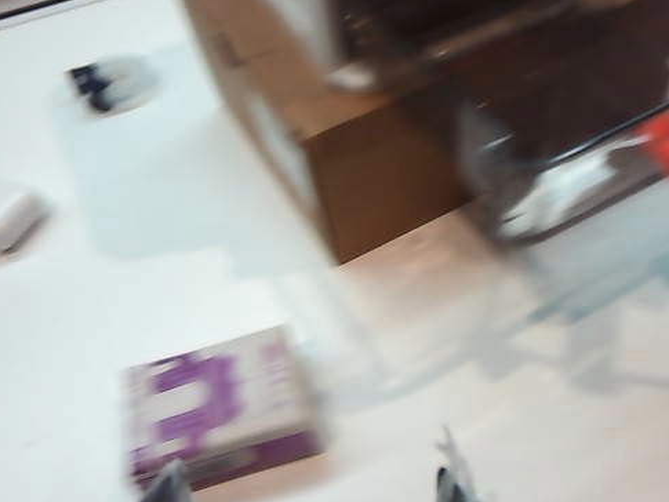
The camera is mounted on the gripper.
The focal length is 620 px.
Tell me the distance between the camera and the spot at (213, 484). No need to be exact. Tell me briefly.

Roughly 274 mm.

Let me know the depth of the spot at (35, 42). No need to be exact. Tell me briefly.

536 mm from the camera.

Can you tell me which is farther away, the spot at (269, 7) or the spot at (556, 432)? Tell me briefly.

The spot at (269, 7), I'd say.

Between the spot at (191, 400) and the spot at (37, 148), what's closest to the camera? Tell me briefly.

The spot at (191, 400).

